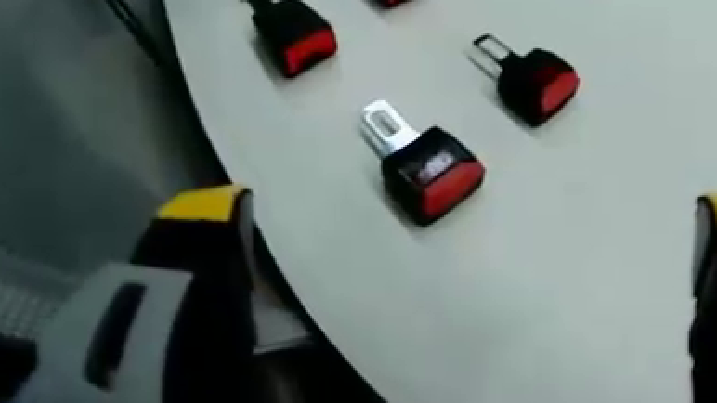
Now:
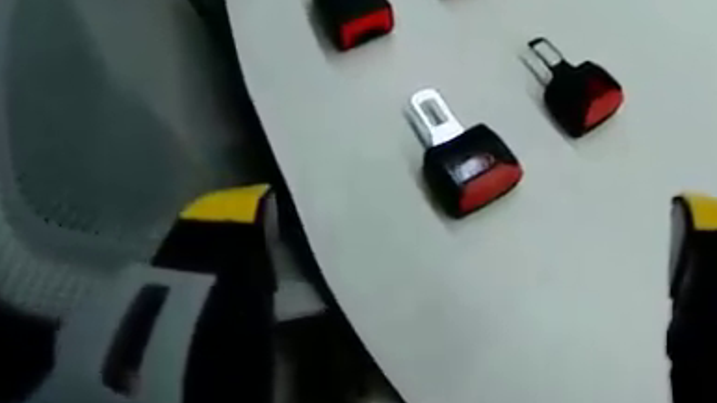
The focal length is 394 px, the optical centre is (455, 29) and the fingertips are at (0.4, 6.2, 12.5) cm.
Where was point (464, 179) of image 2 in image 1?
[425, 184]
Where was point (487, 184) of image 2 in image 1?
[449, 186]
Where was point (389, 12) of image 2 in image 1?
[331, 33]
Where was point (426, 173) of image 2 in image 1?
[386, 184]
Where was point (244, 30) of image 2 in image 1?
[194, 71]
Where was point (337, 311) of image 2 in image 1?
[321, 337]
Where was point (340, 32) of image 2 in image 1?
[286, 60]
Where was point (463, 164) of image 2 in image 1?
[422, 169]
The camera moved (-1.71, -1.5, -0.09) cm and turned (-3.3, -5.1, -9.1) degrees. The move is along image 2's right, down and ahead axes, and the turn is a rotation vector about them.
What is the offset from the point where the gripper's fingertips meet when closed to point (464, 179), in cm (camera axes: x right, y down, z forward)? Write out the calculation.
In image 1: (425, 184)
Lens distortion: too large to triangulate
Depth: about 21.4 cm
Right of the camera: about 0.5 cm
Down from the camera: about 8.6 cm
From the fingertips = (right, down, depth) - fingertips = (0.5, 8.6, 21.4) - (0.4, 6.2, 12.5) = (0.1, 2.4, 8.9) cm
Would closing now pinch that exact spot? no
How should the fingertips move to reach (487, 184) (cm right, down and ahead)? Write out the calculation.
In image 1: (449, 186)
Lens distortion: too large to triangulate
Depth: about 21.7 cm
Right of the camera: about 1.9 cm
Down from the camera: about 9.1 cm
From the fingertips = (right, down, depth) - fingertips = (1.9, 9.1, 21.7) - (0.4, 6.2, 12.5) = (1.5, 2.9, 9.2) cm
Would closing now pinch that exact spot? no
